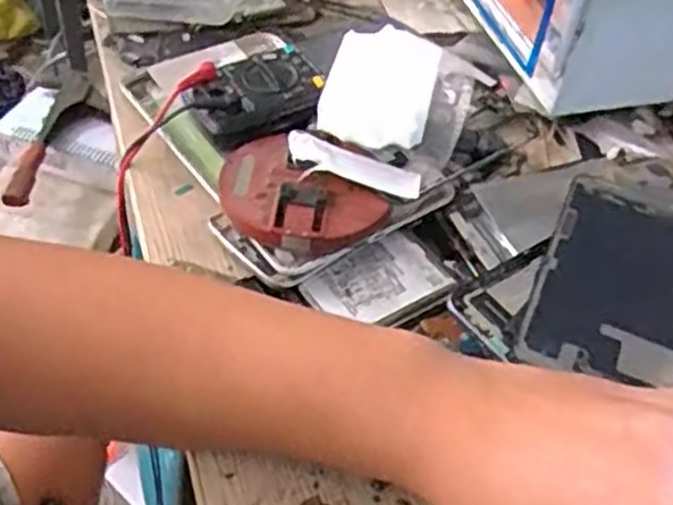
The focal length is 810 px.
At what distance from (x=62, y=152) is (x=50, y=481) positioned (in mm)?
475

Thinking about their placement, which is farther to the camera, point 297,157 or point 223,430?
point 297,157

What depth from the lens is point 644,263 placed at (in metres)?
0.433

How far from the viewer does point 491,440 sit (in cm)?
30.6

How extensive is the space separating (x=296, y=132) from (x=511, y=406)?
227 mm

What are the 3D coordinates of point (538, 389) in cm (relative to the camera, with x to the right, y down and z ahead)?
(7.7, 5.3, 31.9)

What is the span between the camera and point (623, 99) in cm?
54.9

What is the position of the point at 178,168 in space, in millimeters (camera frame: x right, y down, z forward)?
(-98, -52, 497)

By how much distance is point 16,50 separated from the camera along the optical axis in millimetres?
1764

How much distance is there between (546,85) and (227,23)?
0.228 meters

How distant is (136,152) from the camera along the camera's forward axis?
49.4cm

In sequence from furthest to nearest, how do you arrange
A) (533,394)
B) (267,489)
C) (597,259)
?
1. (597,259)
2. (267,489)
3. (533,394)

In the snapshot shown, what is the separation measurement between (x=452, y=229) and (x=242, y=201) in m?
0.123

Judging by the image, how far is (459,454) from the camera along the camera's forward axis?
0.309m

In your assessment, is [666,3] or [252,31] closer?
[666,3]

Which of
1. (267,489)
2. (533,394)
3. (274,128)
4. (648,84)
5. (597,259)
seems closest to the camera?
(533,394)

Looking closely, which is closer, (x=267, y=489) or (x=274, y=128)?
(x=267, y=489)

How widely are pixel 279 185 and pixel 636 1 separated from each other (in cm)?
24.4

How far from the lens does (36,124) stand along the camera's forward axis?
1.032m

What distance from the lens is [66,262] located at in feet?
1.193

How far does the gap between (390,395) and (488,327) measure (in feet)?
0.320

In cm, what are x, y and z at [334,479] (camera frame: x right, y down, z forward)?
(-0.1, 10.3, 37.3)

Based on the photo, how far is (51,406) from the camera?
1.119 ft
